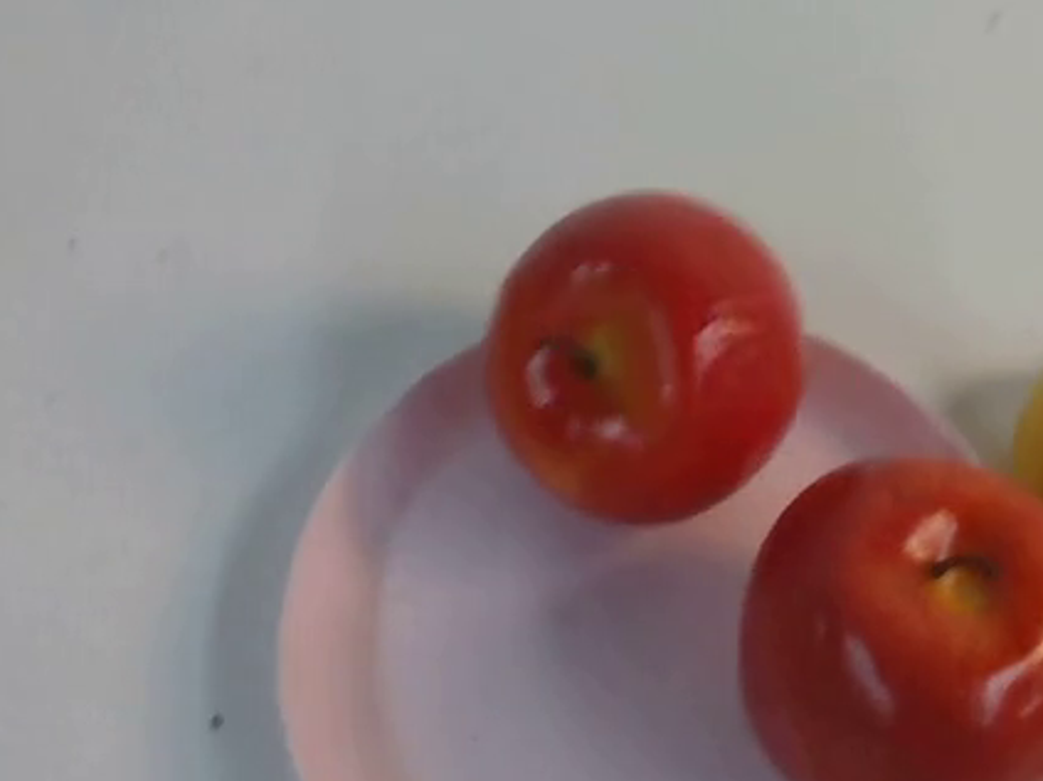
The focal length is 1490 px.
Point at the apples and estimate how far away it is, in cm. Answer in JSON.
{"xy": [642, 353], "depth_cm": 32.5}
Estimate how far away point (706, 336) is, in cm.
32.6
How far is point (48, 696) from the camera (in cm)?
35.0
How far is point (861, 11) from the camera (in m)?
0.546
